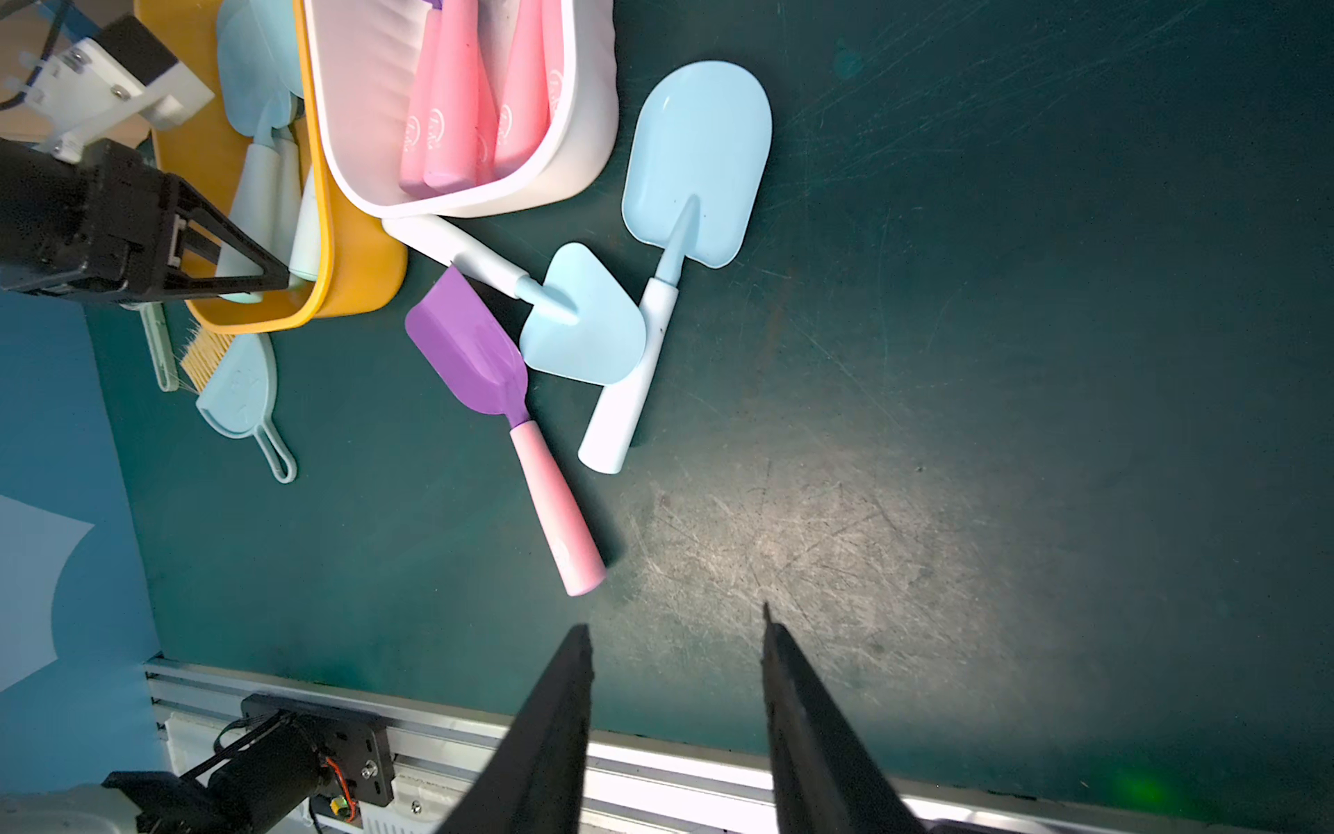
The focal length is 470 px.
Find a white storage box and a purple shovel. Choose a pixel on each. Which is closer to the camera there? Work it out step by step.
White storage box: pixel (363, 33), depth ≈ 26.9 cm
Purple shovel: pixel (460, 340), depth ≈ 30.0 cm
Compare the depths: 26.9 < 30.0
Closer to the camera: white storage box
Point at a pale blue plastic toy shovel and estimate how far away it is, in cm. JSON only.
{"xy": [706, 119], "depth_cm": 23.1}
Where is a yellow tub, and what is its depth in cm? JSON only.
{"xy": [201, 151], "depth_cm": 33.7}
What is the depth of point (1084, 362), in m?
0.196
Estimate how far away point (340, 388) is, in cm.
37.0
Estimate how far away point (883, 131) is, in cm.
21.4
